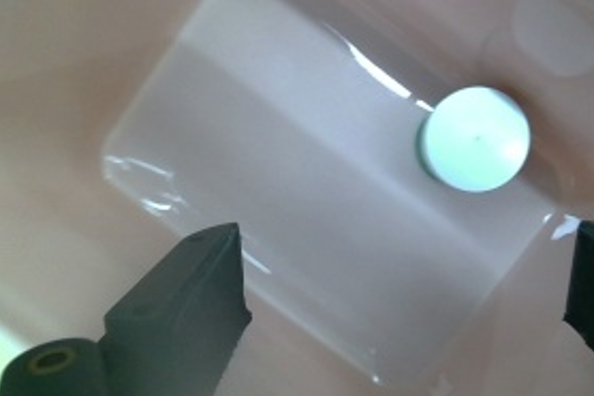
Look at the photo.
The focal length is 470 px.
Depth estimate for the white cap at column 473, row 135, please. It's roughly 175 mm from the lens.
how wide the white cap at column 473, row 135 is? Maybe 41 mm.
